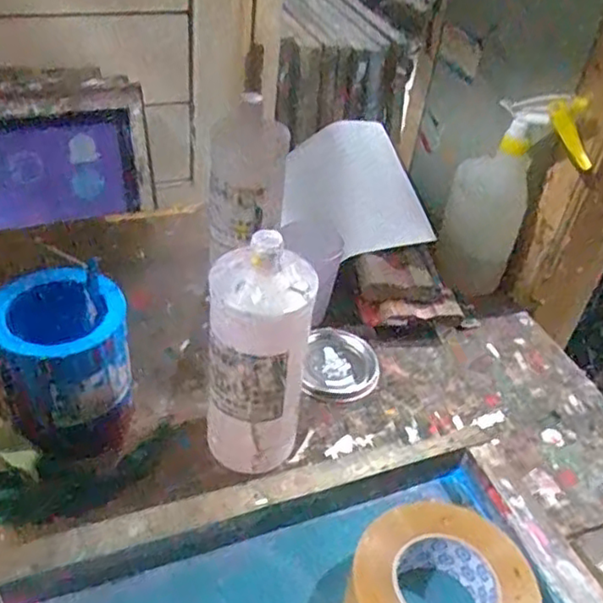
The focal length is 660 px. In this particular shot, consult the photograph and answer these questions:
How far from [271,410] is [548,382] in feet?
1.142

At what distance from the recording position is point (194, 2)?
1410 millimetres

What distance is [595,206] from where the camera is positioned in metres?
0.734

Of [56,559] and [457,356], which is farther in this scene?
[457,356]

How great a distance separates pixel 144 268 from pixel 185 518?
16.02 inches

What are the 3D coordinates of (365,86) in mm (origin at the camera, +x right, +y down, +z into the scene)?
(169, -566, 1757)

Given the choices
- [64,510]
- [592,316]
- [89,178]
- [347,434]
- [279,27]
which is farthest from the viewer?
[279,27]

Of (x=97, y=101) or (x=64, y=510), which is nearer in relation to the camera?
(x=64, y=510)

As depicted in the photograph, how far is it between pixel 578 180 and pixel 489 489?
1.154ft

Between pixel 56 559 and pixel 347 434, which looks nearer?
pixel 56 559

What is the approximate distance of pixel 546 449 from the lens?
2.166ft

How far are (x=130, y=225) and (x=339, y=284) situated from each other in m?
0.306

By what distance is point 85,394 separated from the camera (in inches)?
22.08

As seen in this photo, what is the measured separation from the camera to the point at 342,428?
0.663 metres

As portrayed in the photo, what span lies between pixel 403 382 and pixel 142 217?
0.418m

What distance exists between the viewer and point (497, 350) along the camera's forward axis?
76.2 cm

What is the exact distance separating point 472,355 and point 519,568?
0.287 metres

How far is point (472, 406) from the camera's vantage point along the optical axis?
69.8cm

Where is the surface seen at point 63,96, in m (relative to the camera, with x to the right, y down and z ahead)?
(-0.506, -0.434, 1.411)

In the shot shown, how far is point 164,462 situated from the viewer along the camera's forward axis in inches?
23.99

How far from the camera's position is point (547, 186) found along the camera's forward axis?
0.738m

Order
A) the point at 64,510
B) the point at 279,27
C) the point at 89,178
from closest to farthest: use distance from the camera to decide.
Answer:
the point at 64,510 < the point at 89,178 < the point at 279,27

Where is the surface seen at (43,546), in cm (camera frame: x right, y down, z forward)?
(-19.3, 18.3, 49.2)
